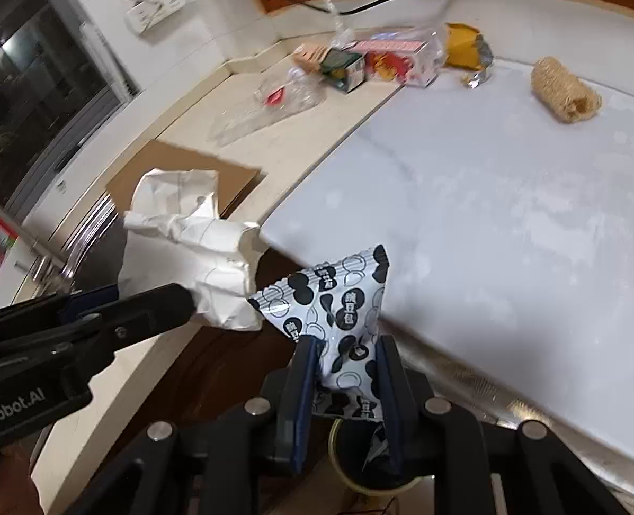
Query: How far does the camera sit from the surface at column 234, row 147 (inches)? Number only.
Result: 16.9
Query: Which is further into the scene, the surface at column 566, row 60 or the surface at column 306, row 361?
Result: surface at column 566, row 60
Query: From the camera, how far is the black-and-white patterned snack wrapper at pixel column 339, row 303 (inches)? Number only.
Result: 4.4
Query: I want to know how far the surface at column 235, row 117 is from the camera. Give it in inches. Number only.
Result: 19.7
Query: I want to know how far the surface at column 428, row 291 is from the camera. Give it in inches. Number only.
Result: 8.0
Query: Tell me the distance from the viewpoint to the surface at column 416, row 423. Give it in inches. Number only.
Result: 2.7
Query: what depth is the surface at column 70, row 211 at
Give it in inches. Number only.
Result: 23.0
